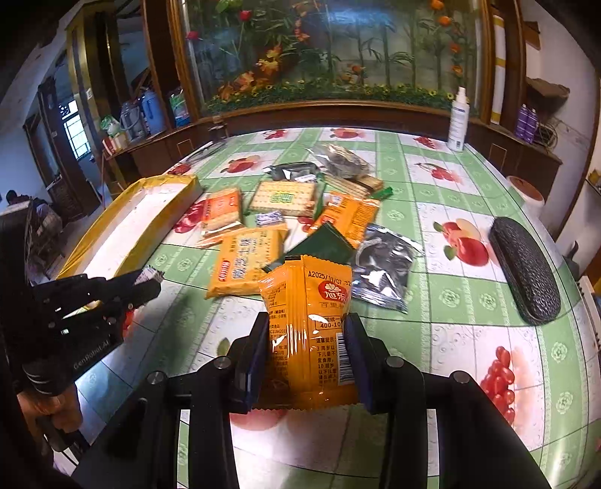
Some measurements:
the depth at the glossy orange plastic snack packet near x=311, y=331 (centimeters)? 10.5
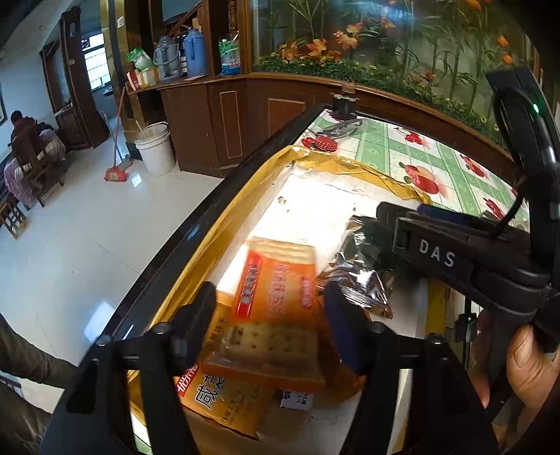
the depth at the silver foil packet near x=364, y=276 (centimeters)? 14.9
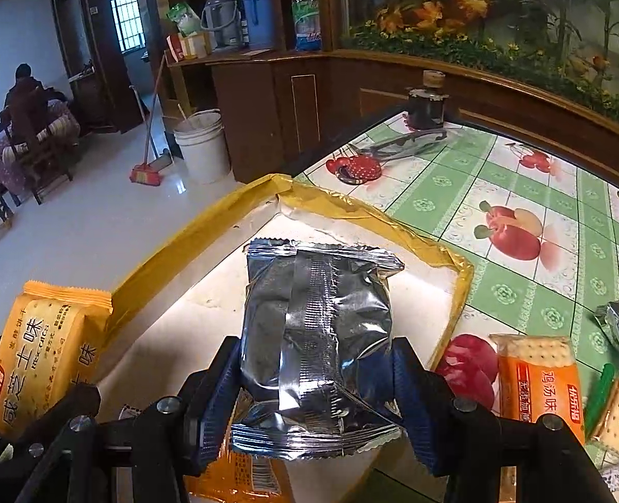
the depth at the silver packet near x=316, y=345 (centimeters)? 10.6
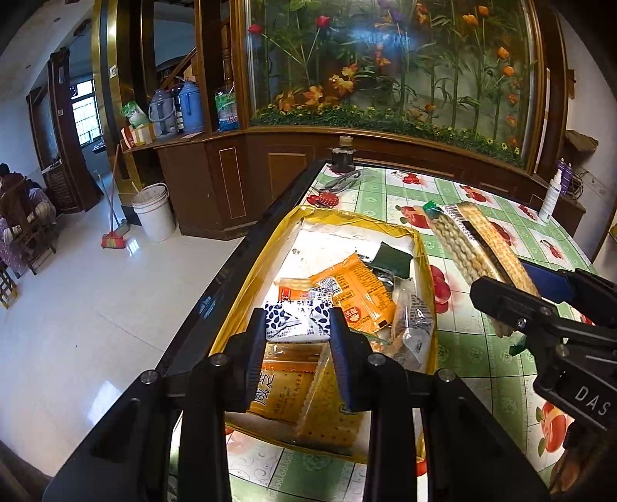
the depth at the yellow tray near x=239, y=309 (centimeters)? 21.3
